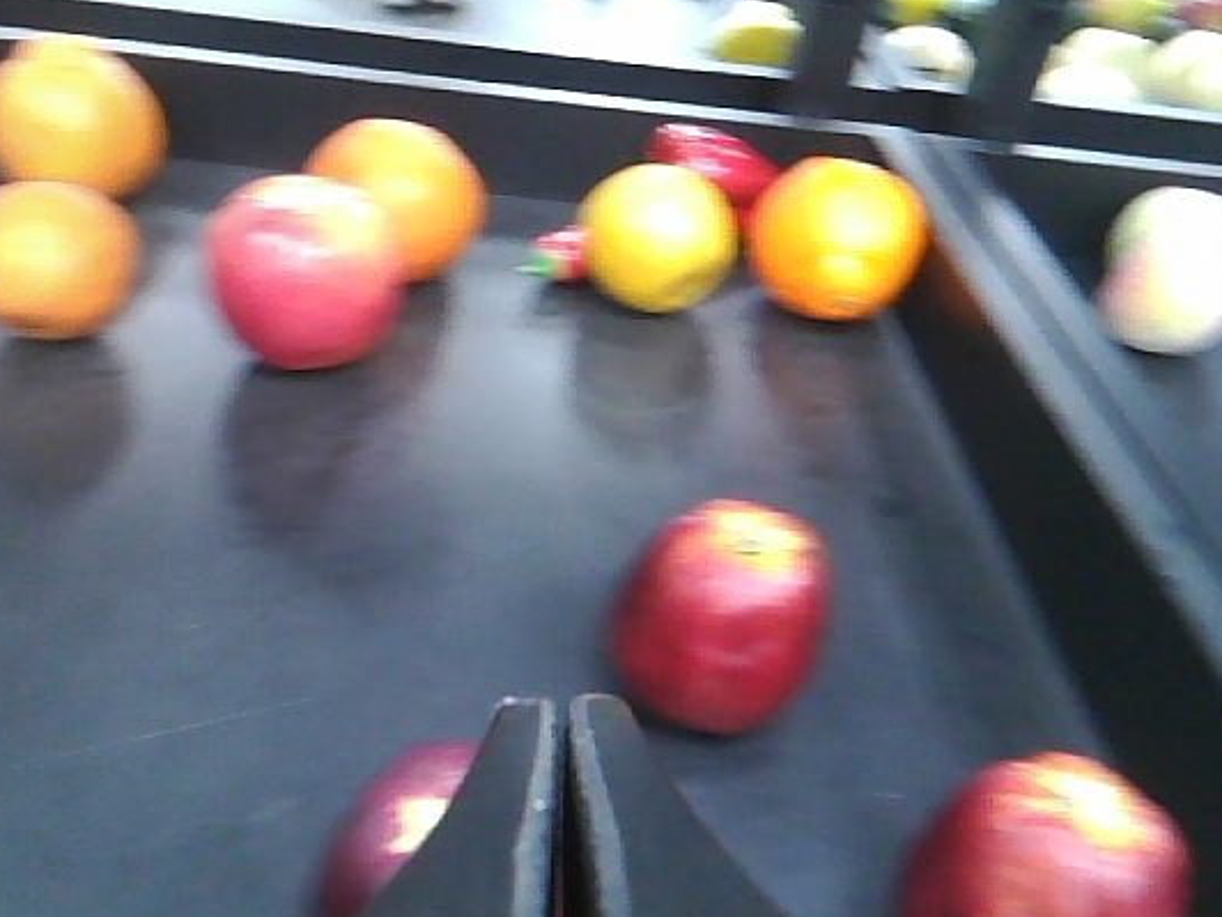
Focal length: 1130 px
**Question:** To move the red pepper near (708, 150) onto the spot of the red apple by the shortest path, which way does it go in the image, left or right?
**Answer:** Right.

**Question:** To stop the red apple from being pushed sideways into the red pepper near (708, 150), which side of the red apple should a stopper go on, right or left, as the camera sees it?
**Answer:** Left.

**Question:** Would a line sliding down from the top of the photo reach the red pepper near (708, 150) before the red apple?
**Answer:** Yes.

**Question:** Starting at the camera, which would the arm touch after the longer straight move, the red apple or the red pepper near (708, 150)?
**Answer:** The red pepper.

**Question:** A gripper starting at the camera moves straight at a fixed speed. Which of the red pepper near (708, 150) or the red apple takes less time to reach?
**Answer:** The red apple.

